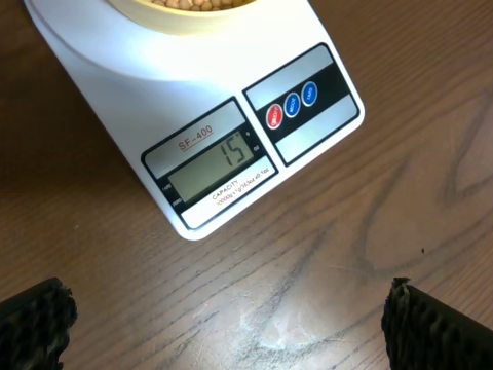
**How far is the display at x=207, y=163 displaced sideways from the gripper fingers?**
14 mm to the left.

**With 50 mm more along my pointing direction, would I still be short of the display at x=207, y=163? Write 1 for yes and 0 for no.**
1

